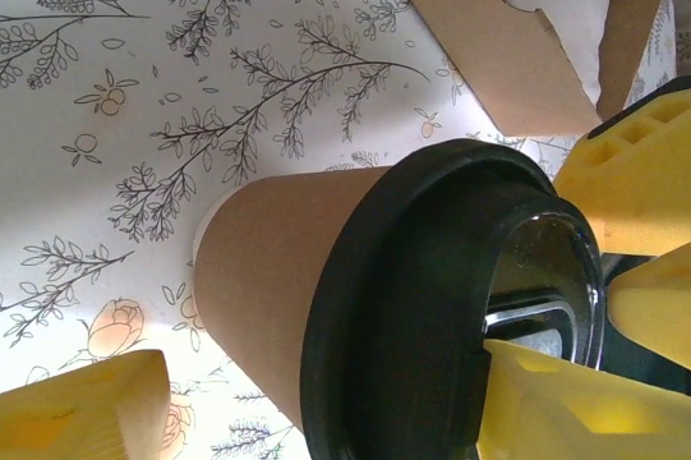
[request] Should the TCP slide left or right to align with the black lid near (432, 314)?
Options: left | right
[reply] right
